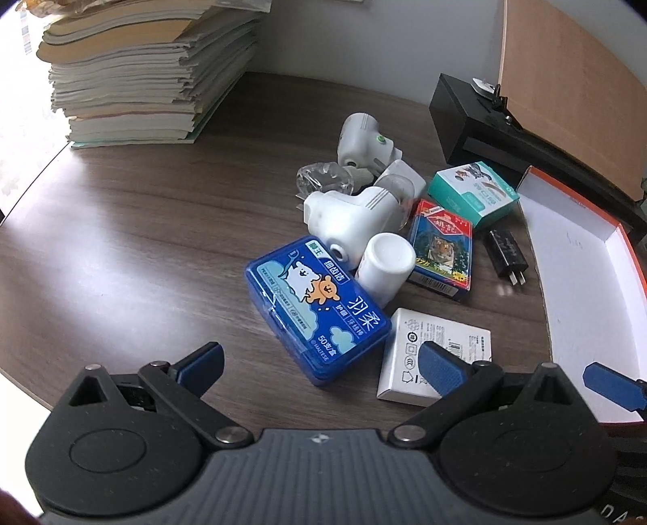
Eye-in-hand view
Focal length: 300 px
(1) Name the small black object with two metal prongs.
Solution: A plug-in power adapter
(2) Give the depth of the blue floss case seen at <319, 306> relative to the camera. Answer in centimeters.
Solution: 17.8
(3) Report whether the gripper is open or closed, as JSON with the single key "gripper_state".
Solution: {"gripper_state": "open"}
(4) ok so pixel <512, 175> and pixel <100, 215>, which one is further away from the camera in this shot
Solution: pixel <512, 175>
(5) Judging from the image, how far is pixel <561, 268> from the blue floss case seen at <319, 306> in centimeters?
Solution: 31.4
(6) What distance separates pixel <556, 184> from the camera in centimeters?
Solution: 31.8
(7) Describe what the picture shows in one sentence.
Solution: A gripper reaches toward a dark wooden desk holding a cluster of small boxes, a blue case with cartoon animals and some white plastic items, with a tall stack of books and papers behind them.
